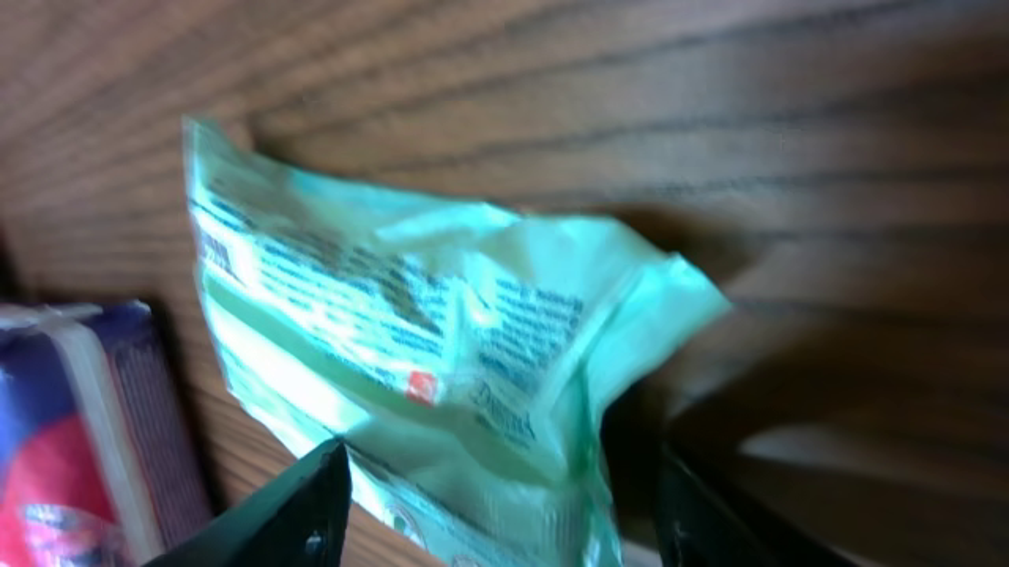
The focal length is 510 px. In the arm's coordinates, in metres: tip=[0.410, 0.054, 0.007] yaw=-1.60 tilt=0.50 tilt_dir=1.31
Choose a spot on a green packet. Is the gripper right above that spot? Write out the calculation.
Green packet: at (439, 325)
Spot straight below the gripper: (498, 468)
Gap right in the image: about -0.014 m
Gap up in the image: about 0.025 m
Image right, in the arm's axes = (cos(yaw), sin(yaw)) = (cos(-1.60), sin(-1.60)) = (-0.029, -1.000)
Image up, in the arm's axes = (-sin(yaw), cos(yaw)) = (1.000, -0.029)
Move = gap right * image right + gap up * image up = -0.014 * (-0.029, -1.000) + 0.025 * (1.000, -0.029) = (0.025, 0.013) m
Target = tip + move = (0.410, 0.054) + (0.025, 0.013) = (0.435, 0.067) m
Distance to move = sqrt(0.025^2 + 0.013^2) = 0.028 m
Lined up (within 0.02 m)? 0.028 >= 0.02, so no
